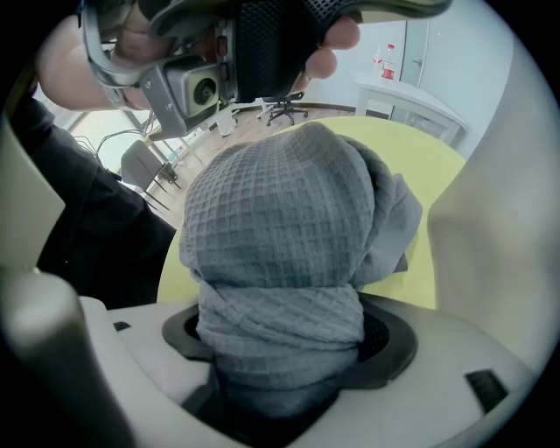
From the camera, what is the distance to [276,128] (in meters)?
1.635

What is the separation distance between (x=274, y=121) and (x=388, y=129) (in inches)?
82.89

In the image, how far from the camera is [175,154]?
171.3 centimetres

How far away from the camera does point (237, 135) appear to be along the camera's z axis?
1745 millimetres

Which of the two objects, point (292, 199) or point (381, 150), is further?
point (381, 150)

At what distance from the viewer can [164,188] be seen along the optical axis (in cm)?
154.7

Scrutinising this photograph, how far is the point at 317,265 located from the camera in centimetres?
7.1

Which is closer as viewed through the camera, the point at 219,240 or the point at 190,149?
the point at 219,240

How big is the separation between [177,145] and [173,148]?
0.084 m

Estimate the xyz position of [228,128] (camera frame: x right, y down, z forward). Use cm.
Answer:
(-85.1, -156.6, 179.1)

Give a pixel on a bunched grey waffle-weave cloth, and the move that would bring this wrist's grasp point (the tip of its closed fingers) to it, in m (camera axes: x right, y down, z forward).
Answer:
[280,210], offset (0.007, -0.060, -0.037)

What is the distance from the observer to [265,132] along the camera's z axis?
162.5cm

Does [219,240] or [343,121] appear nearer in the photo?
[219,240]

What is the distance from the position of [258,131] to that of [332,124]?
1864 millimetres

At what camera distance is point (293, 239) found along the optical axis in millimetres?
70

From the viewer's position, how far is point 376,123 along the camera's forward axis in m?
0.234

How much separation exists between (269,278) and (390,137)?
350 millimetres

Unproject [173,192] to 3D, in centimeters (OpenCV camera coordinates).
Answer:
(-142.8, -43.1, 145.0)
